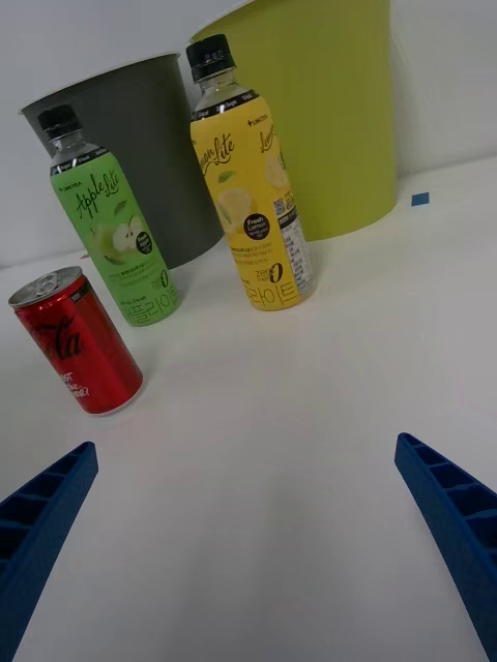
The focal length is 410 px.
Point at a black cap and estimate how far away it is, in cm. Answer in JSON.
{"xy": [211, 56], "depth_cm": 27.1}
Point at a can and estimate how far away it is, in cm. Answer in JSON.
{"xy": [66, 318], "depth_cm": 26.9}
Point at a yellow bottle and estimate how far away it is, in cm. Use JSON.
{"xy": [235, 141], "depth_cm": 28.5}
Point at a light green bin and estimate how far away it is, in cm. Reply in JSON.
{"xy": [326, 84], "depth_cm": 37.1}
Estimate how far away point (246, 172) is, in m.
0.297
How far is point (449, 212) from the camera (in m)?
0.419
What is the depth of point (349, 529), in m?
0.182
